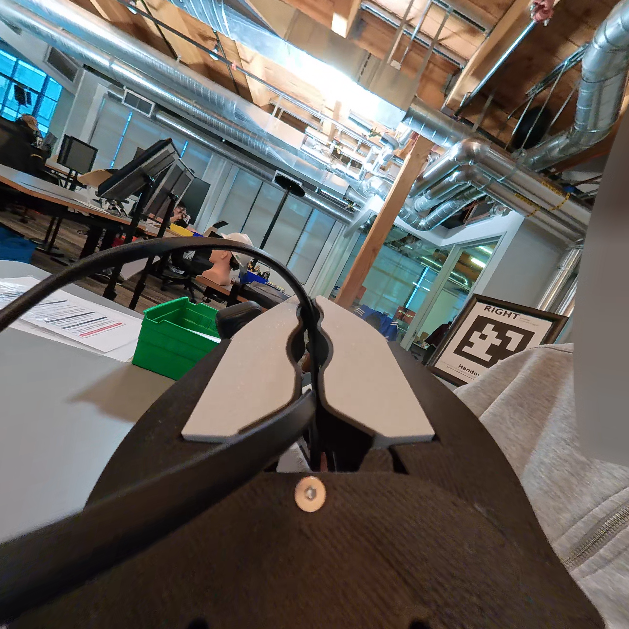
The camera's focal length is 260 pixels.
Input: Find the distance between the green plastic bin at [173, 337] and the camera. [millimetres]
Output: 459 millimetres.
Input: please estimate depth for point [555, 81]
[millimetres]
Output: 2254 millimetres.
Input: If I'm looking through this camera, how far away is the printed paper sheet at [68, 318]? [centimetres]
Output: 51 centimetres.
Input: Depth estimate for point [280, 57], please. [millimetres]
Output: 2309 millimetres.
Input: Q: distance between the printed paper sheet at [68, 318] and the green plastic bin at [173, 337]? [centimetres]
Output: 24 centimetres.
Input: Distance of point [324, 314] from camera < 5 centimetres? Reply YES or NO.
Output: NO.
